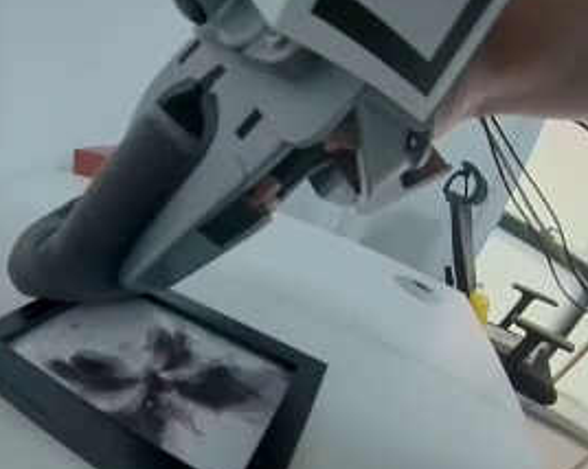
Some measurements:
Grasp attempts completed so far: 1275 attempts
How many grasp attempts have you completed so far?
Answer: I have completed 1275 grasp attempts so far.
How far back is the spot at pixel 492,296 relative to the spot at pixel 218,196, as seen by the camera (centimetres)? No need to be exact. Return JSON.
Answer: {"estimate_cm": 180}
How far is the point at 99,226 from where the picture was taken (centimetres)? No need to be exact. Return JSON.
Answer: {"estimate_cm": 13}
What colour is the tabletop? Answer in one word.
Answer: White
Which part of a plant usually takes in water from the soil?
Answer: The roots
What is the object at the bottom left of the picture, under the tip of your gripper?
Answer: It is a dark-framed picture of a flower-like shape.
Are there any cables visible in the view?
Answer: Yes, on the right side.
